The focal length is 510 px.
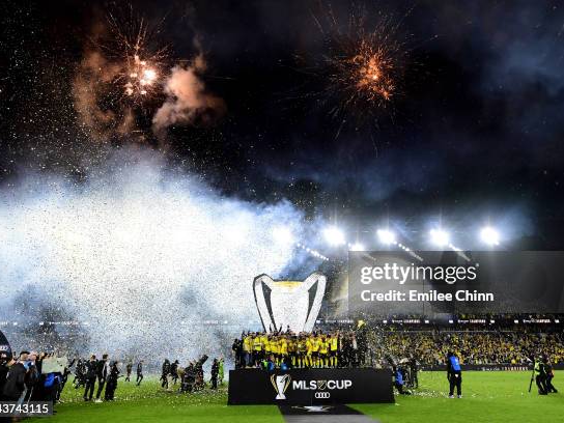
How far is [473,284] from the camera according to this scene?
4503cm

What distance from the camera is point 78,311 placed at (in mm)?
71787

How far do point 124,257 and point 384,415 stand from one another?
41986mm

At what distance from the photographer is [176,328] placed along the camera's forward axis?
6501 centimetres

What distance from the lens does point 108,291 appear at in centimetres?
6205

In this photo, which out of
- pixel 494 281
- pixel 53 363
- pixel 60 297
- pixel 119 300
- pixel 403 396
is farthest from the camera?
pixel 60 297

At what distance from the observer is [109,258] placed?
53.8 m

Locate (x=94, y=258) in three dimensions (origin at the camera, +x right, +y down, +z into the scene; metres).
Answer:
(-19.92, 5.04, 54.50)

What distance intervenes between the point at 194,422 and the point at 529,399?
14748 millimetres

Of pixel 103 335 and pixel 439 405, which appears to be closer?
pixel 439 405

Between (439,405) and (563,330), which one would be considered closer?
(439,405)

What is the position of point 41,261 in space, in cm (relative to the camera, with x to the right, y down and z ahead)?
(-3348, 704, 7157)

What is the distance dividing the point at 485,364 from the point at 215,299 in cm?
3672

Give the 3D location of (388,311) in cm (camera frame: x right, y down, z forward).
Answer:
(1310, 1235, 6239)

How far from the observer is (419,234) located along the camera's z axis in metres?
67.7

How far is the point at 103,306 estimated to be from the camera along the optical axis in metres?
67.2

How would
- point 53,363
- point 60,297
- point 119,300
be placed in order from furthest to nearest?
point 60,297 → point 119,300 → point 53,363

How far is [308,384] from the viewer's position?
20404 mm

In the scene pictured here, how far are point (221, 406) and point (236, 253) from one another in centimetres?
4028

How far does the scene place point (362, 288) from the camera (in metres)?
40.4

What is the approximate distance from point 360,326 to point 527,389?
9836mm

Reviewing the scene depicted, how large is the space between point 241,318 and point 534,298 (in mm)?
39106

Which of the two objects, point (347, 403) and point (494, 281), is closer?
point (347, 403)
